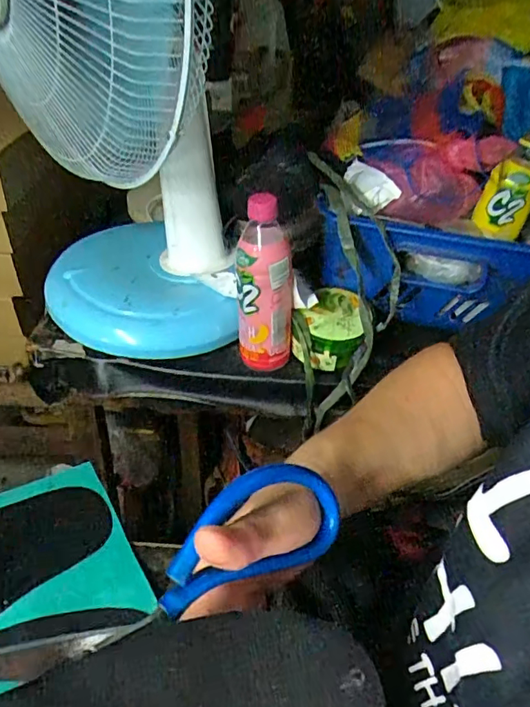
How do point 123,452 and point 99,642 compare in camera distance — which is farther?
point 123,452

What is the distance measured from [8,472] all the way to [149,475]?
0.421 m

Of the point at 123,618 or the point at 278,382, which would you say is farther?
the point at 278,382

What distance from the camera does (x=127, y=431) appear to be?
101.3cm

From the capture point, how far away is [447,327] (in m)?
0.653

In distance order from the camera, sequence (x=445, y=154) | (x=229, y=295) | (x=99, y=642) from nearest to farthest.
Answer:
(x=99, y=642) < (x=445, y=154) < (x=229, y=295)

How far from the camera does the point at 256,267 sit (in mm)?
536

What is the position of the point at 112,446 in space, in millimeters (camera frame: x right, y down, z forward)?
(-302, 185, 1025)

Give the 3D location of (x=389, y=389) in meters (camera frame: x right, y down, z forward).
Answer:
(0.090, 0.026, 0.373)

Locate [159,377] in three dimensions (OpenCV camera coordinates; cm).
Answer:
(-13.0, 3.0, 63.6)

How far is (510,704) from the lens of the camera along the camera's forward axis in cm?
22.1

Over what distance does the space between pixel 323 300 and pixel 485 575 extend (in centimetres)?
43.0

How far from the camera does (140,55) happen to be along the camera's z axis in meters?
0.354

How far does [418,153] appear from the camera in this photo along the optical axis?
592 millimetres

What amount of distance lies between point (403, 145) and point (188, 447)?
0.710 meters

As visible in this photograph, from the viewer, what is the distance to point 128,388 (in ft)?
2.068

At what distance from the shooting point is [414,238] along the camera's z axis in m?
0.589

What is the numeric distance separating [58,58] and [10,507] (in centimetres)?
34.8

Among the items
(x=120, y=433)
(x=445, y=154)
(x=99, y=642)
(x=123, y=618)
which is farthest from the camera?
(x=120, y=433)

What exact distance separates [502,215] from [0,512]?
0.591m

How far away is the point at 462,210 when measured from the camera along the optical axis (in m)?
0.610

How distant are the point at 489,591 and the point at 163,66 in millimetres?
390

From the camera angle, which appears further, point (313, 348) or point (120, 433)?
point (120, 433)
